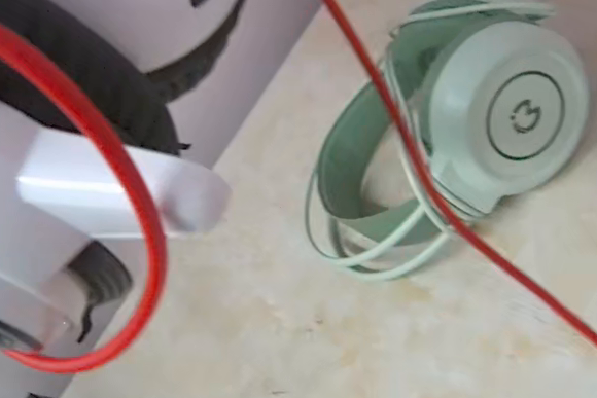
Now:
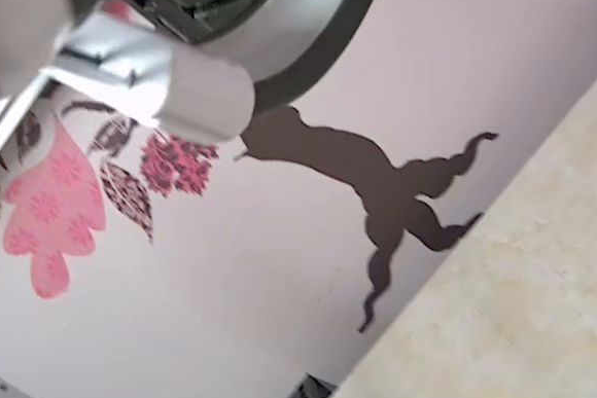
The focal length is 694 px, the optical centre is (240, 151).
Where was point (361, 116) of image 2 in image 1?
hidden
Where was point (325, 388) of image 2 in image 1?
out of view
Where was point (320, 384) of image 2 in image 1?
out of view
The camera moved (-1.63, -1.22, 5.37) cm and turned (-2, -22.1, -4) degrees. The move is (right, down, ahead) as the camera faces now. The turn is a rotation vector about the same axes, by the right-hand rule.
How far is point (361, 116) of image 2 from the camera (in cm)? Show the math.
Same point in image 1: hidden, so can't triangulate
Depth ≈ 74.3 cm
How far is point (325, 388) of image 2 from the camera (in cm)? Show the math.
Same point in image 1: out of view, so can't triangulate
Depth ≈ 79.3 cm
